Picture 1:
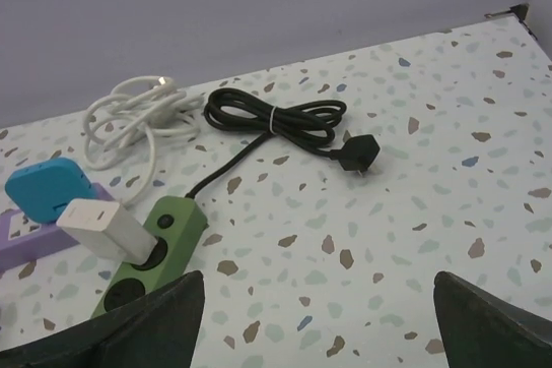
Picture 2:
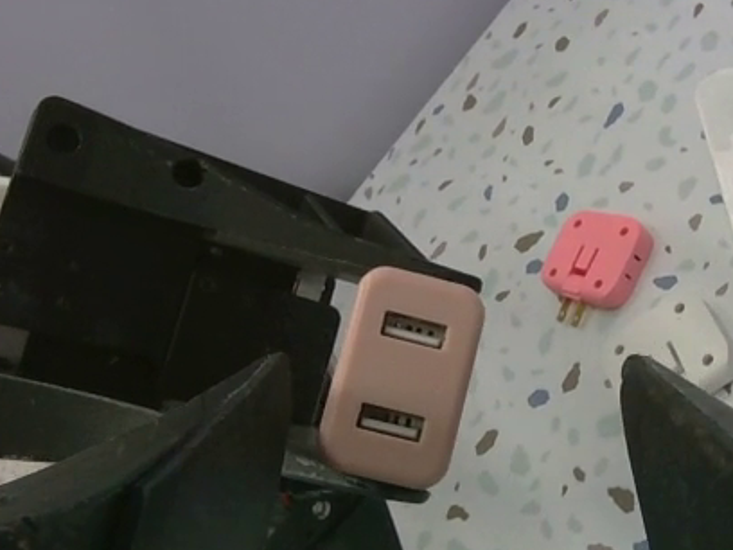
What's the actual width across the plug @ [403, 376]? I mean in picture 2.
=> 0.025 m
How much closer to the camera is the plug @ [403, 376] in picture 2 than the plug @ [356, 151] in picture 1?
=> 0.253 m
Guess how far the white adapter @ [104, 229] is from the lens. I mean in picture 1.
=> 0.309 m
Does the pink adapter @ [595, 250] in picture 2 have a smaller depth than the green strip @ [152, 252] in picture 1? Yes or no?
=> no
